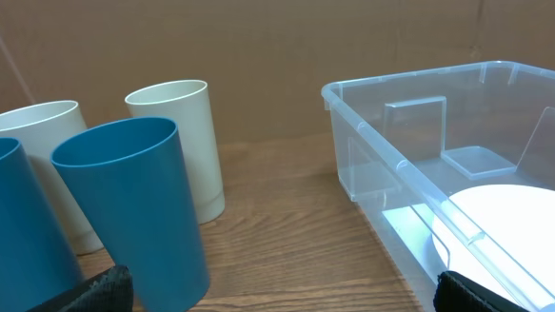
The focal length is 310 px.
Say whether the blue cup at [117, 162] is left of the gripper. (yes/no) Yes.
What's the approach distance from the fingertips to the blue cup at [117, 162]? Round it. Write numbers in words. Eleven centimetres.
